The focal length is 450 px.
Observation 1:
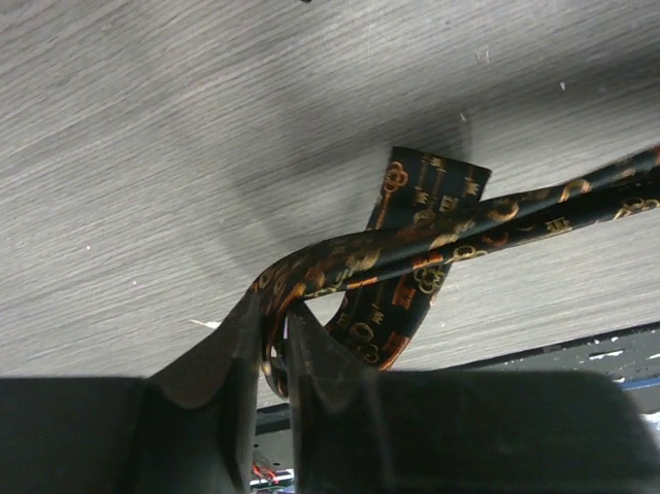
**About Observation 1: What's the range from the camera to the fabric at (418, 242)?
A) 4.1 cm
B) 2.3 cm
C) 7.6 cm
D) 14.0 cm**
D

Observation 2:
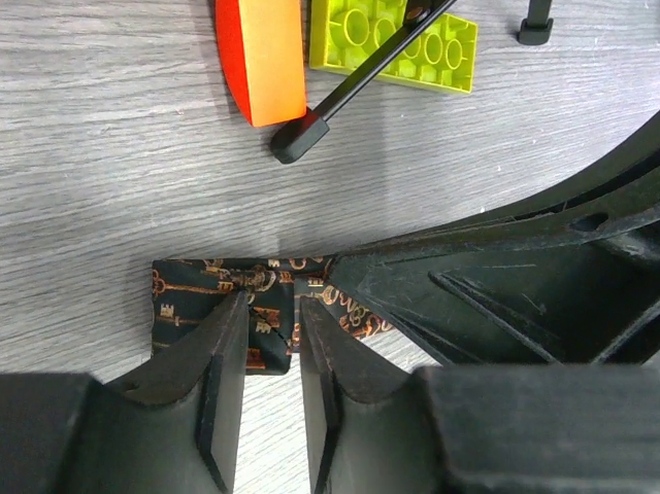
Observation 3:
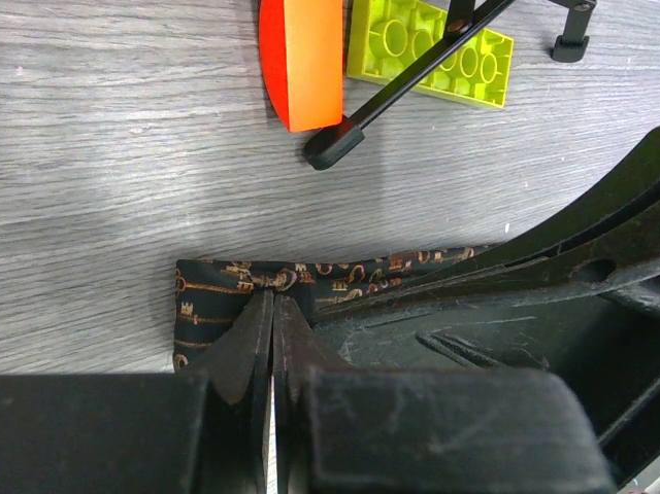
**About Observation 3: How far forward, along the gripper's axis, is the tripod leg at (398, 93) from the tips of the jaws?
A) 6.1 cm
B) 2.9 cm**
A

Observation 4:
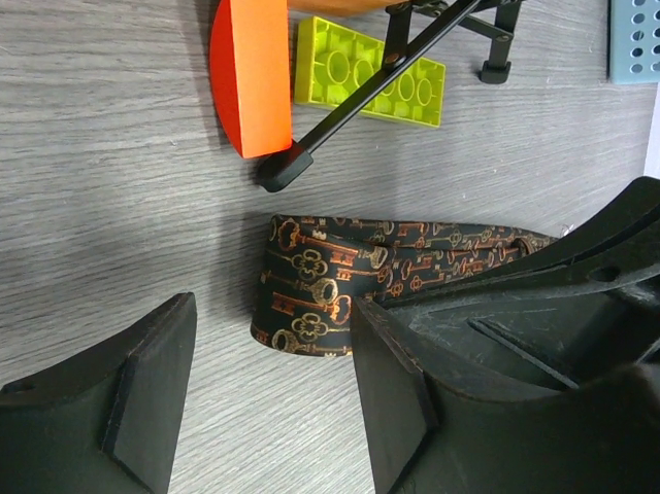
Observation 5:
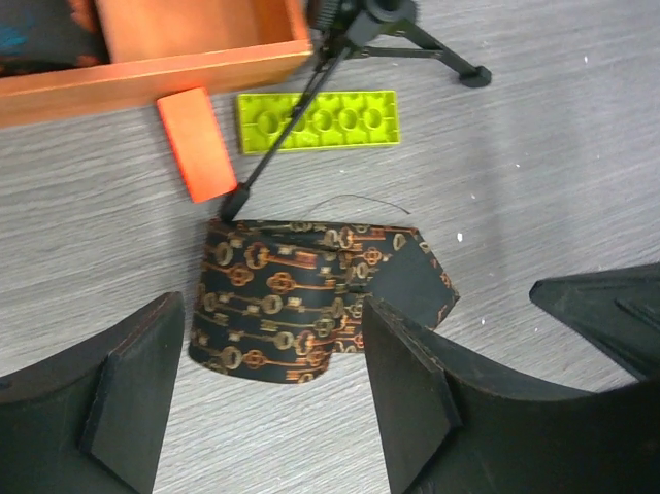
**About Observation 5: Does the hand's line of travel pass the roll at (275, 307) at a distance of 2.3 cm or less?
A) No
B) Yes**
A

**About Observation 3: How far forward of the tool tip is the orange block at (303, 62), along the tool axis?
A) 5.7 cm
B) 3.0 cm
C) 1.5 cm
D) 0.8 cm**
A

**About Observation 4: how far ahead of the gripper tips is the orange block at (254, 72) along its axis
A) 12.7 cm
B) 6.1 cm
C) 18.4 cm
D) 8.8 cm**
B

